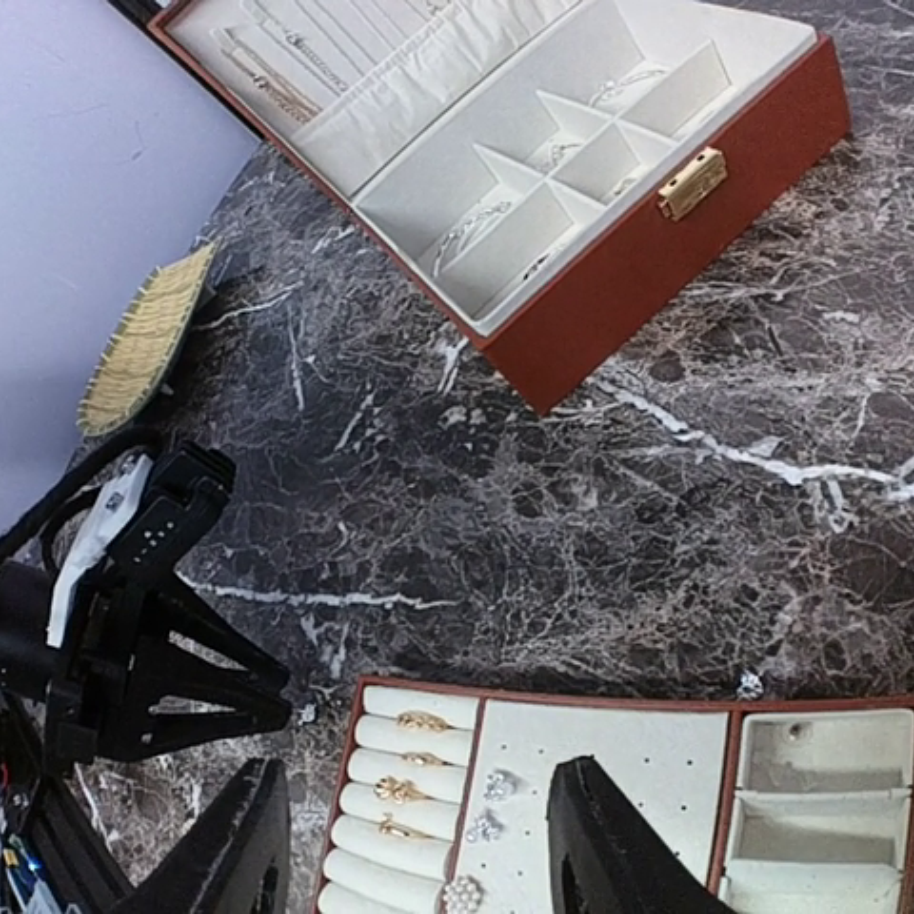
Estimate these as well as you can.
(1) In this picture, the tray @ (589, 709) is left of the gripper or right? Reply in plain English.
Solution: Right, that's it.
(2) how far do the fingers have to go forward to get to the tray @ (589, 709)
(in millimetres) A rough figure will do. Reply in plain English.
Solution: The tray @ (589, 709) is 84 millimetres ahead.
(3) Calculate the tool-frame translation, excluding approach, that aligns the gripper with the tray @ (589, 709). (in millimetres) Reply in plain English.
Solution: Move 57 millimetres to the right and 75 millimetres down.
